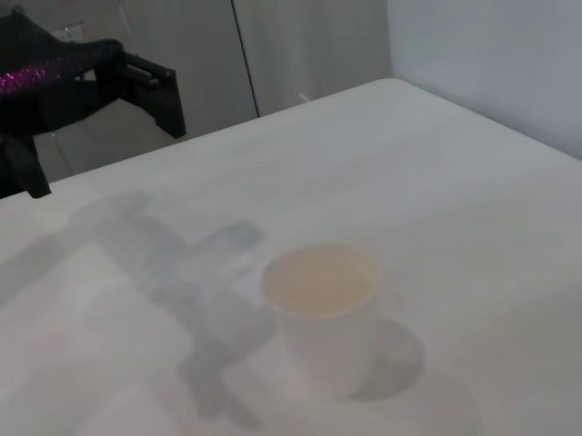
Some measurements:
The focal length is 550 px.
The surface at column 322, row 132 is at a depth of 71.0 centimeters.
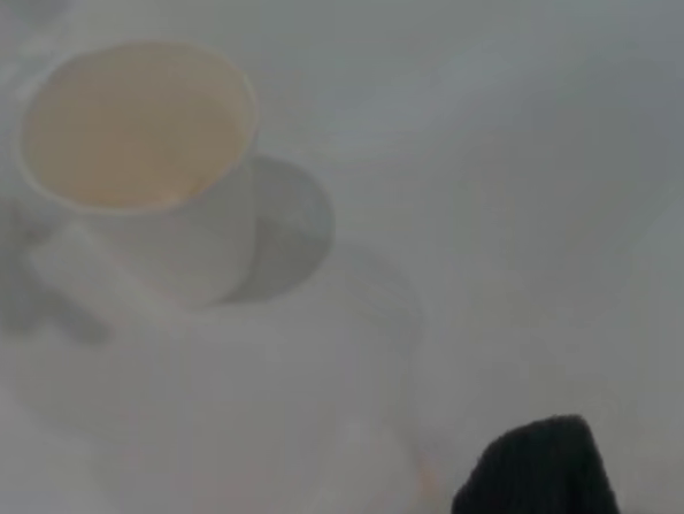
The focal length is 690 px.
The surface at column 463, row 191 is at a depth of 31.0 centimeters.
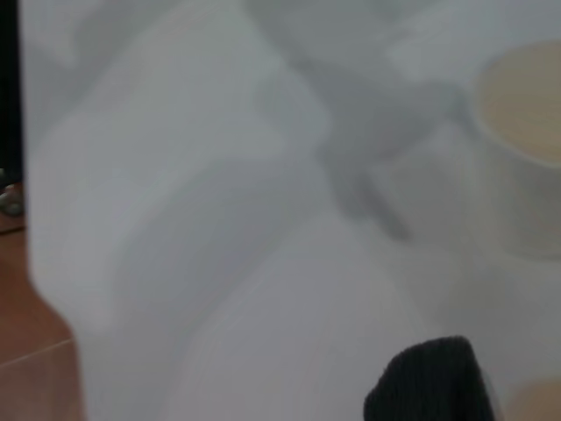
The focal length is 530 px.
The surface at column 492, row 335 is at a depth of 25.1 centimeters.
